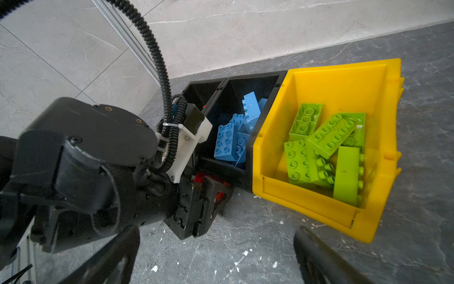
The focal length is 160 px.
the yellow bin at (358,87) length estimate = 191 millimeters
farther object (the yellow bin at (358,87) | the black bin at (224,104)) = The black bin
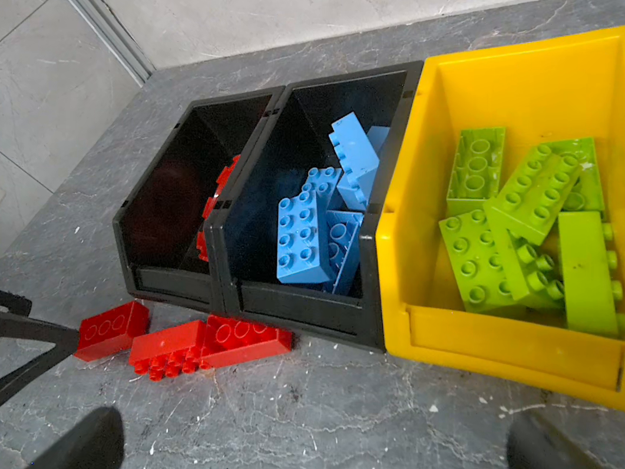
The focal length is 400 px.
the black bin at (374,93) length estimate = 179 millimeters
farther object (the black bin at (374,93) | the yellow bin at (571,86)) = The black bin
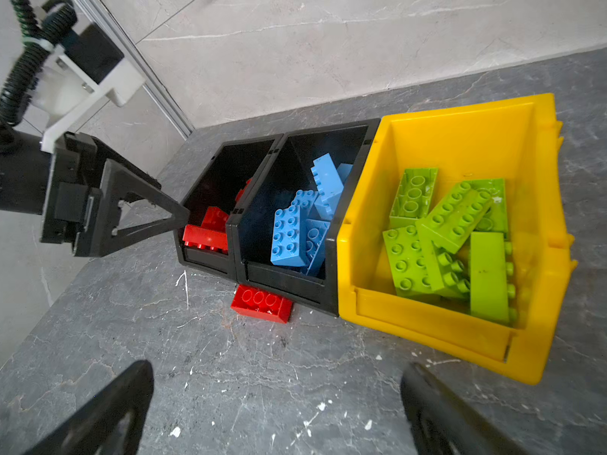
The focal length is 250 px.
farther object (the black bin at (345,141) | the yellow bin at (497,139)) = The black bin
